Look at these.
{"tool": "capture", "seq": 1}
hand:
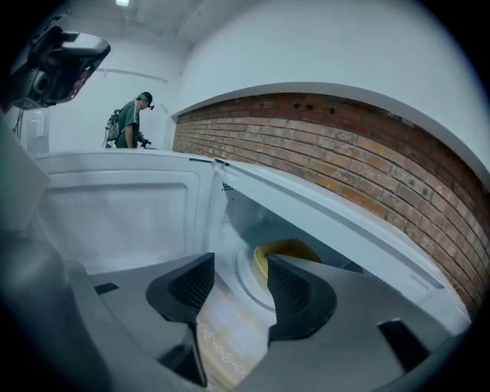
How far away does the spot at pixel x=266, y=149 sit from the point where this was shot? 26 inches
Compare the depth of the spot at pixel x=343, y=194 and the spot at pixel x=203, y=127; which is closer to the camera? the spot at pixel x=343, y=194
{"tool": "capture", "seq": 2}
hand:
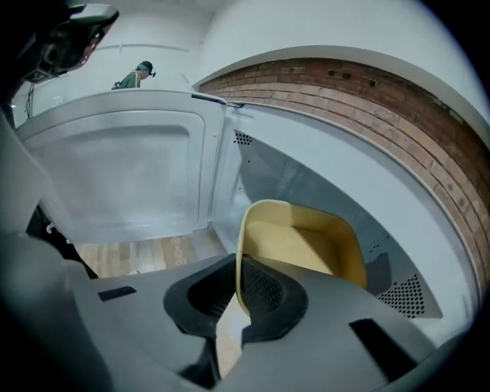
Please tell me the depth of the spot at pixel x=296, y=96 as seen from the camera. 19 inches
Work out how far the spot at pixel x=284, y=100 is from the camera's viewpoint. 21 inches
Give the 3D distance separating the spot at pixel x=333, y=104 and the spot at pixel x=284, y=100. 11 inches
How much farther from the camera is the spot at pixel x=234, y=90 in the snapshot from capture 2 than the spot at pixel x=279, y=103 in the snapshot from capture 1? 11 inches
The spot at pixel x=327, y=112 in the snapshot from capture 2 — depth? 15 inches
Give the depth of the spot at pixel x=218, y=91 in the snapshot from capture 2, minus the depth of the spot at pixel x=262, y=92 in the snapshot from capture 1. 20 inches
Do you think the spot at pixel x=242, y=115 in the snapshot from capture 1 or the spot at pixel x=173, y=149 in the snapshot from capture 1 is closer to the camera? the spot at pixel x=242, y=115 in the snapshot from capture 1
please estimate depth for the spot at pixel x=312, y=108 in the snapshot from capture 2 17 inches
